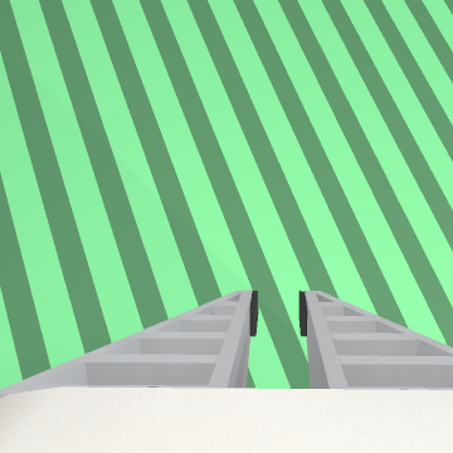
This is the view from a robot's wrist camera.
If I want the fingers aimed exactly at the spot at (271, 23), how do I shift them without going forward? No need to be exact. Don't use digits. left by zero inches / up by five inches
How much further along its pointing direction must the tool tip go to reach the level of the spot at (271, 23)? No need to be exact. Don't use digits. eleven inches
